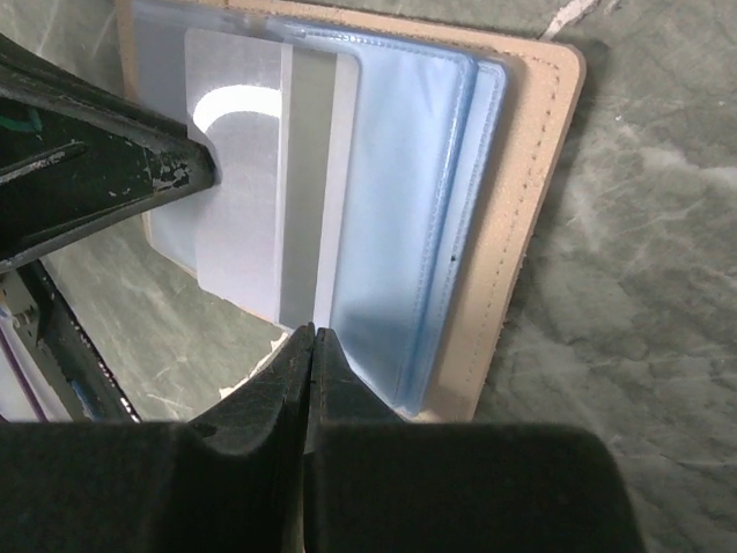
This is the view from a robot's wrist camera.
What distance separates point x=153, y=191 from the camera? I need it in centimeters. Number only.
Answer:
14.9
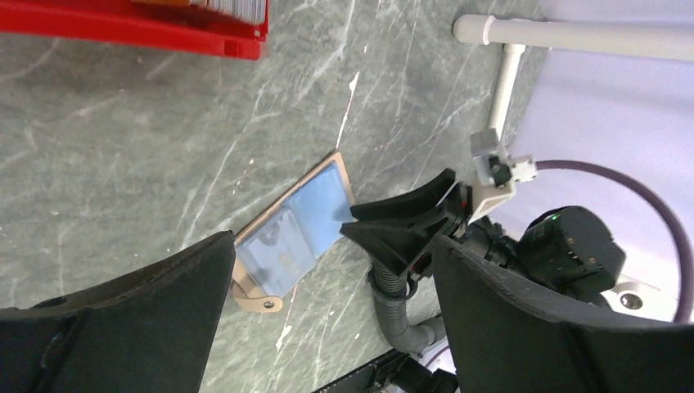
What distance separates point x=621, y=42 from the camera? I need it in centimeters. Number only.
Answer:
35.0
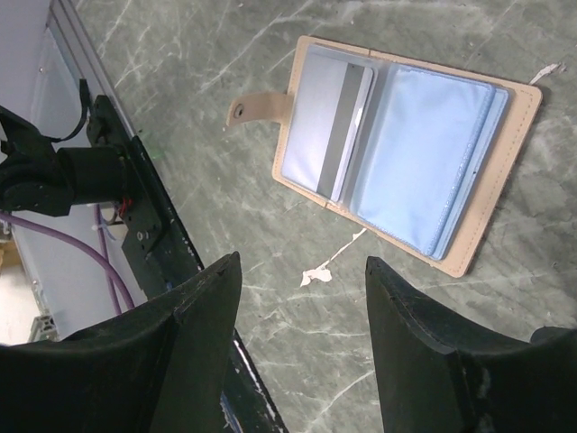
What distance separates point x=132, y=371 from the camera? I need it in centimeters. Number only.
Answer:
6.4
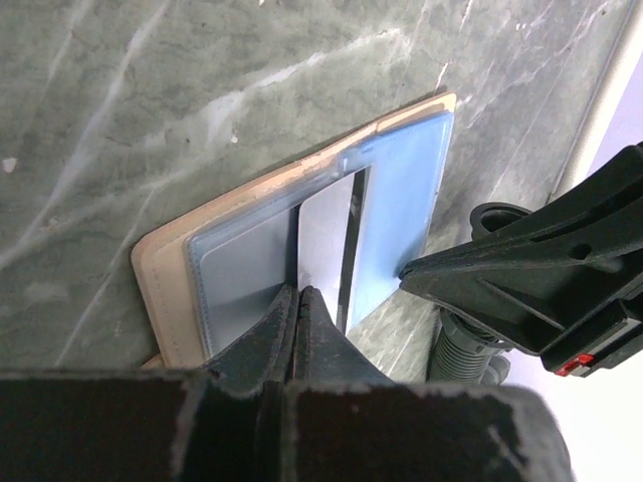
What distance separates point x=317, y=91 from the camera? I need it in centimeters. Number only.
Answer:
13.4
